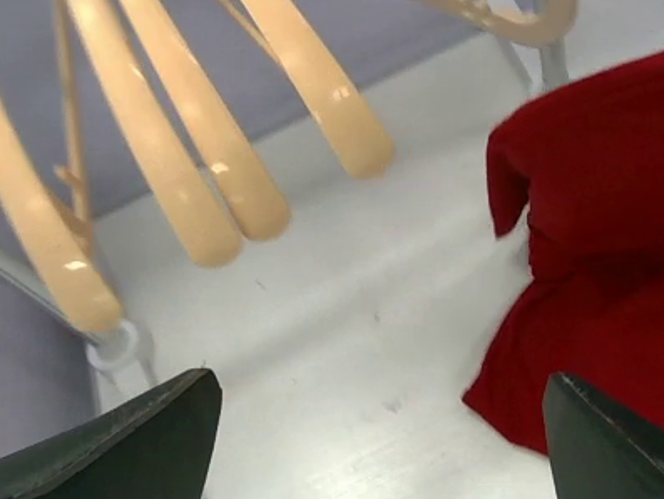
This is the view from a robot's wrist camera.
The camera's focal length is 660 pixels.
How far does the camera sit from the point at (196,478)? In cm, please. The point at (196,478) sits about 13.5 cm away.
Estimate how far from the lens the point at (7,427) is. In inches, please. Around 22.6 in.
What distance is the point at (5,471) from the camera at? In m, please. 0.090 m from the camera.
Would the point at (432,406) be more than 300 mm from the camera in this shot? yes
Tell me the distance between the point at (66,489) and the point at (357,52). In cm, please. Around 74.6 cm.
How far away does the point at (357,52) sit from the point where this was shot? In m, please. That's 0.782 m.
